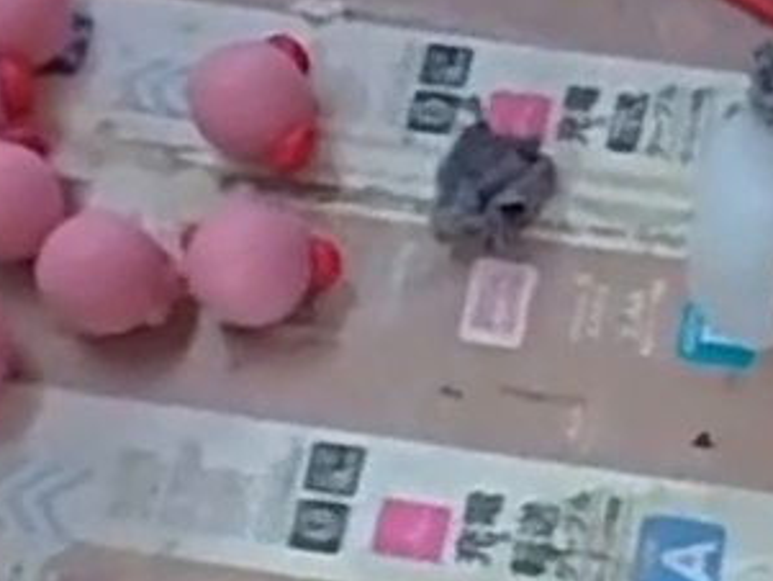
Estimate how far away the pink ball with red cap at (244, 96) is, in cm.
45.3
